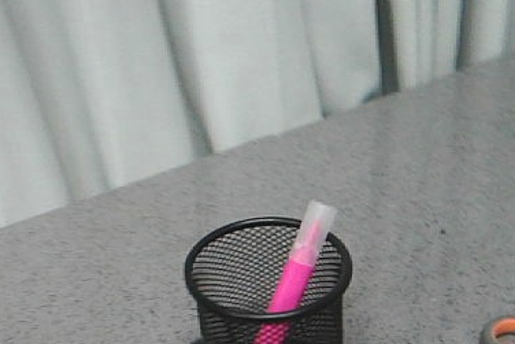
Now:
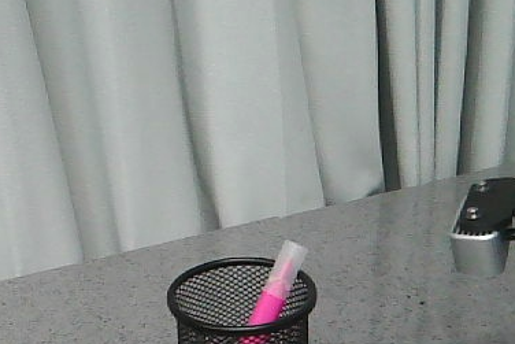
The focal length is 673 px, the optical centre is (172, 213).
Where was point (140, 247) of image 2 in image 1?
[130, 181]
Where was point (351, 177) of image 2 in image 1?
[347, 79]
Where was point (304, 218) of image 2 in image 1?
[303, 135]
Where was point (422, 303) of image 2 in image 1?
[443, 232]
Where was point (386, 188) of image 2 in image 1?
[384, 89]
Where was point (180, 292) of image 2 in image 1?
[197, 265]
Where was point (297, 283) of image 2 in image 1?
[327, 248]
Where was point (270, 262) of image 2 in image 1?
[293, 222]
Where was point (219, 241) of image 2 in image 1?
[215, 169]
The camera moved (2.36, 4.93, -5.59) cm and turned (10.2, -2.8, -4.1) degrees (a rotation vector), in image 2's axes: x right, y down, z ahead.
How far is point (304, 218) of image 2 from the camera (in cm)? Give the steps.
In image 1: (303, 135)
Lens distortion: small
With the camera's turn undone = (303, 135) rotated by (-10.2, 2.8, 4.1) degrees = (338, 266)
Disparity in y = 266 - 218 = 48 px
Pixels from centre = 266 - 213 = 53 px
Depth = (focal length * move down - pixels from centre * move ahead) / disparity = (673 * 4.93 - 53 * (-5.59)) / 48 = (3317.89 - (-296.27)) / 48 = 3614.16 / 48 = 75.3 cm
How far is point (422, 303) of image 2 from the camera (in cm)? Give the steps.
In image 1: (443, 232)
Lens distortion: small
With the camera's turn undone = (443, 232) rotated by (-10.2, 2.8, 4.1) degrees = (483, 377)
Disparity in y = 377 - 303 = 74 px
Pixels from centre = 377 - 213 = 164 px
Depth = (focal length * move down - pixels from centre * move ahead) / disparity = (673 * 4.93 - 164 * (-5.59)) / 74 = (3317.89 - (-916.76)) / 74 = 4234.65 / 74 = 57.2 cm
